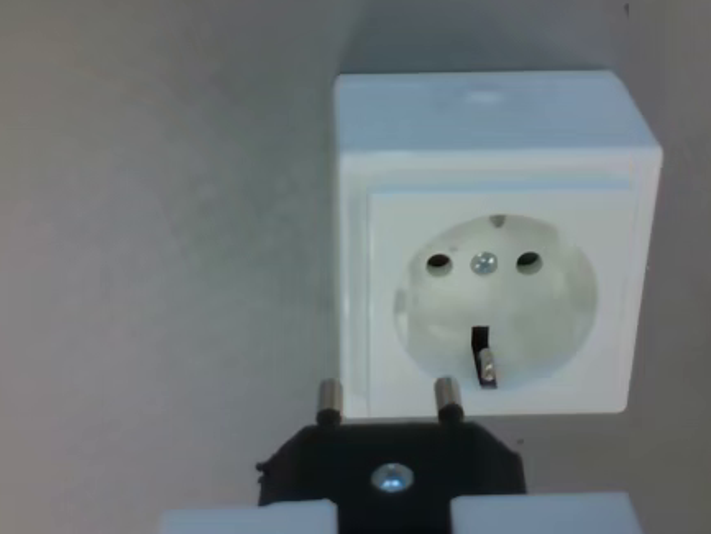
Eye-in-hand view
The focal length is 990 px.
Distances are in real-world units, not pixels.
Q1. how far away is the point at (628, 35) from the point at (454, 61)
A rough figure will do. Answer in a sentence.
A1. Taking depth into account, the point at (454, 61) and the point at (628, 35) are 39 millimeters apart.

Q2. Which is nearer to the camera, would you say: the point at (669, 506) or the point at (628, 35)? Answer in a sentence.
A2. Measured from the camera, the closer of the point at (669, 506) and the point at (628, 35) is the point at (628, 35).

Q3. Is the point at (531, 18) located more distant from the camera compared to the point at (544, 202)?
A3. Yes.

Q4. Can you tell how far the point at (454, 61) is from the camera? A rough figure will do. Answer in a sentence.
A4. The camera is separated from the point at (454, 61) by 224 millimeters.

Q5. For this image, determine the depth of the point at (483, 99). A rough figure will do. Answer in a sentence.
A5. The depth of the point at (483, 99) is 208 millimeters.

